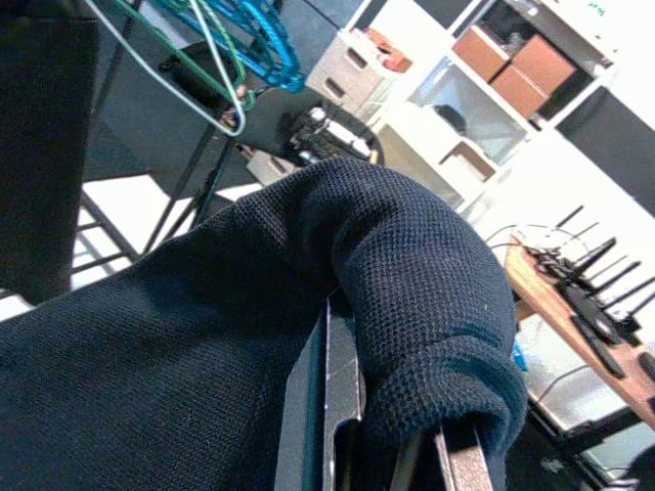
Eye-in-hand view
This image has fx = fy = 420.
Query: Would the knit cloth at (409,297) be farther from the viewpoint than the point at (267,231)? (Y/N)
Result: N
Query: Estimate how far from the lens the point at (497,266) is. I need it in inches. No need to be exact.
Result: 3 inches
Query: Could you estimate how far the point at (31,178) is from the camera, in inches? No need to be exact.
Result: 17 inches
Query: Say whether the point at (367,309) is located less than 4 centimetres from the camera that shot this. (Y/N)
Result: N
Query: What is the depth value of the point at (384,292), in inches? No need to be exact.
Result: 3 inches
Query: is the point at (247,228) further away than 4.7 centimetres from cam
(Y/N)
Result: Y
